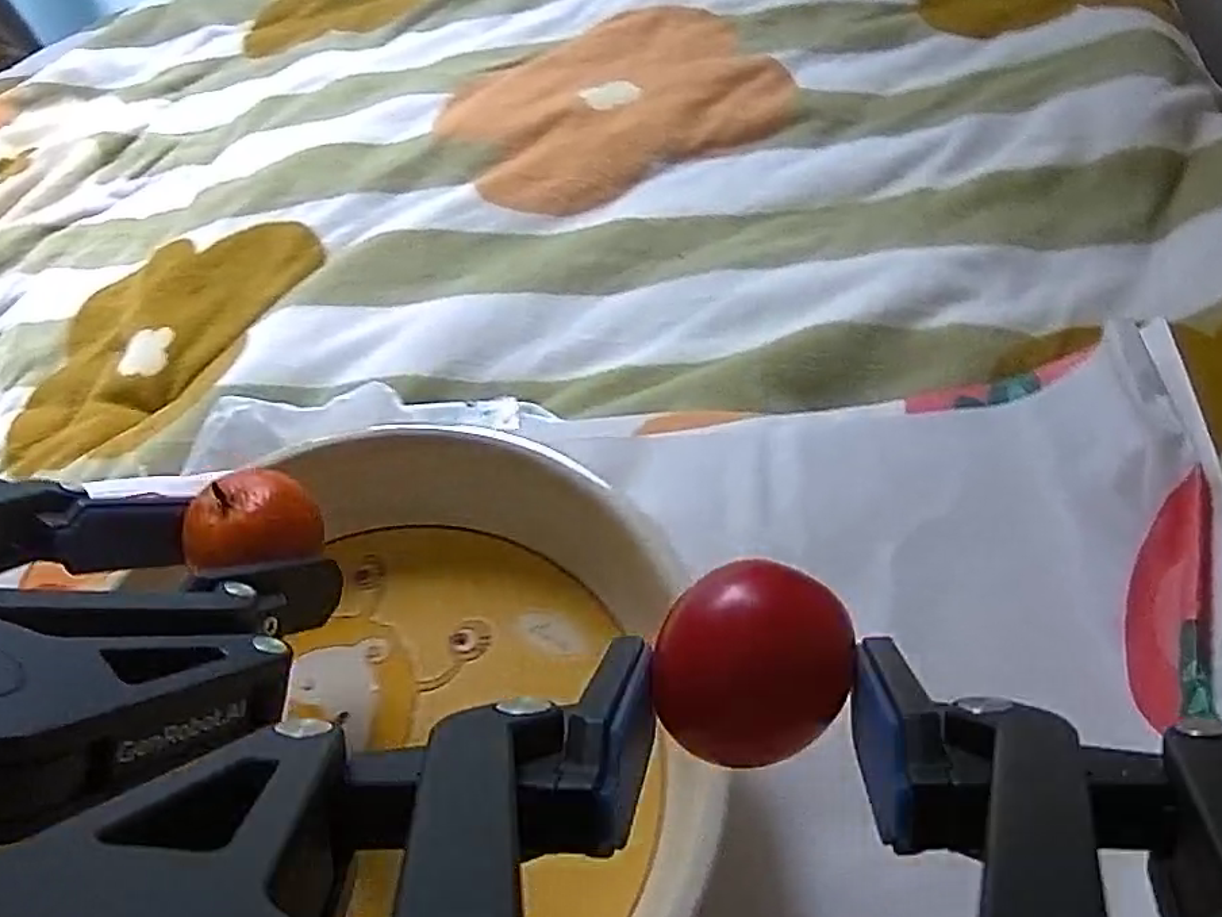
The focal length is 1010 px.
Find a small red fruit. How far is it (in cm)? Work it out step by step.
Pixel: (757, 644)
Endpoints: (739, 768), (768, 561)
Apparent size = sqrt((768 - 739)**2 + (768 - 561)**2) = 209 px
Physical size ~ 3.0 cm
Distance from the camera = focal length * physical size / apparent size = 1010 * 3.0 / 209 = 14.5 cm
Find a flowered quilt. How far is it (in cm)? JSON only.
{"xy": [810, 125], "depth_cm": 72.7}
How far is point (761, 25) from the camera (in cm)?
82.2
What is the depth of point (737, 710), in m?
0.13
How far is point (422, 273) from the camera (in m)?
0.66
